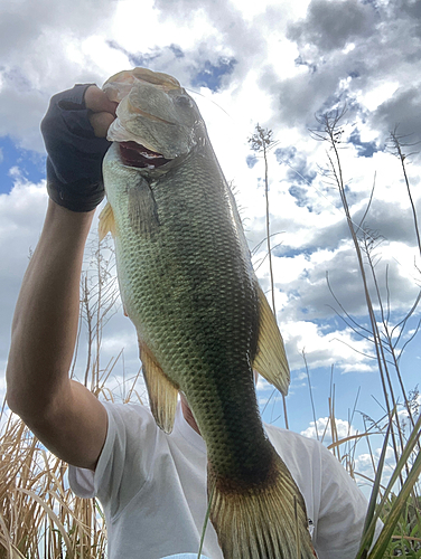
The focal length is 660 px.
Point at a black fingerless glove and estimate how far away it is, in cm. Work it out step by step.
Location: (73, 152)
Edge pixels: (66, 91), (80, 210)
Size in the image = sqrt((80 - 66)^2 + (210 - 91)^2) = 120 px
Real size: about 12.0 cm
Depth = focal length * real size / size in the image = 660 * 12.0 / 120 = 66.0 cm
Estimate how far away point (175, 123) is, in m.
0.613
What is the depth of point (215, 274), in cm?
51.9
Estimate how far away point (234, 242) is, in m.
0.538
